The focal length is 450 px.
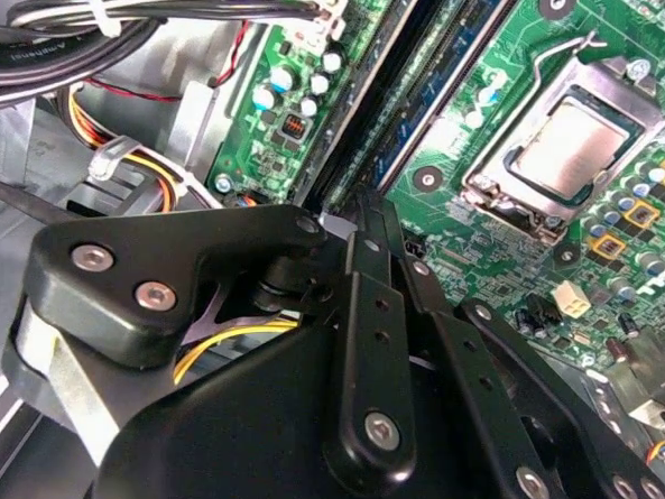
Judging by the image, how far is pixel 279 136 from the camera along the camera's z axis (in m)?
0.174

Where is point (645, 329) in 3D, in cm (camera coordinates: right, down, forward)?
(15.6, 4.0, 21.8)

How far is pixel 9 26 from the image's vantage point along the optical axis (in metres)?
0.104

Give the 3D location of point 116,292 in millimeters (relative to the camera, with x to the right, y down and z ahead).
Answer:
(-35, 7, 71)

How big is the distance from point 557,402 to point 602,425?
0.033ft

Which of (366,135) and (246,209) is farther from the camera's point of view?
(366,135)

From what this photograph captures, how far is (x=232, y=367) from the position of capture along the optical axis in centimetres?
7.4

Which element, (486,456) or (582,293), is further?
(582,293)

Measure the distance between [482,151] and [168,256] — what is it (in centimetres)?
13.0

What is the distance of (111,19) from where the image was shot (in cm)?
10.5

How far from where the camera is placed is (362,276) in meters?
0.101

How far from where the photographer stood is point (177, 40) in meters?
0.172

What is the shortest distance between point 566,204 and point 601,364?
110mm

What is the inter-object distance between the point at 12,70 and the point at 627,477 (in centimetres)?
16.1

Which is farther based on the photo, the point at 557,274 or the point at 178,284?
the point at 557,274

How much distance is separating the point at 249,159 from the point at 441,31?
8.7 cm

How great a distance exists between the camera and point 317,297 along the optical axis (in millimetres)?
111

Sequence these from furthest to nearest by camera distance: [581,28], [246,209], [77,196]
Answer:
[77,196] → [581,28] → [246,209]

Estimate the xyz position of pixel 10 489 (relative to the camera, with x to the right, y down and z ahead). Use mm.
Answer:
(-116, 87, 162)

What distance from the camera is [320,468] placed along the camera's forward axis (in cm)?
6.4

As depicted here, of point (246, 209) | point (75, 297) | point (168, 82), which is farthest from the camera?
point (168, 82)

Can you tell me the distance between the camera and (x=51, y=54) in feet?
0.361
